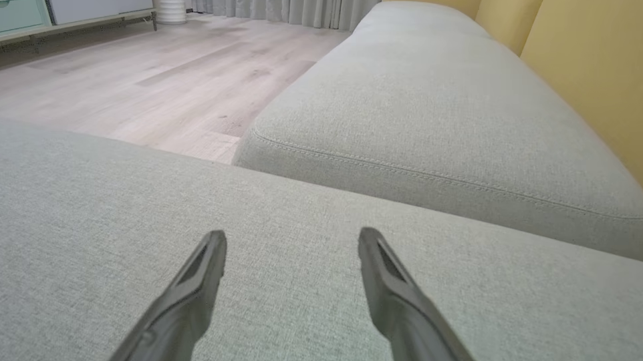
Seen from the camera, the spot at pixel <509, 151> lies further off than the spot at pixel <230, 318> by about 28.5 cm.
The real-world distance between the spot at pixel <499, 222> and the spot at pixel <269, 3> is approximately 359.8 cm.
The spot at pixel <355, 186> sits 42.1 cm from the camera.
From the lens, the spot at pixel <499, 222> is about 39.7 cm away.
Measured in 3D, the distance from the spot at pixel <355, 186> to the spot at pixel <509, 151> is 19.6 cm.
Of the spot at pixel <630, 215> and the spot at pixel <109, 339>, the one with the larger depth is the spot at pixel <630, 215>.
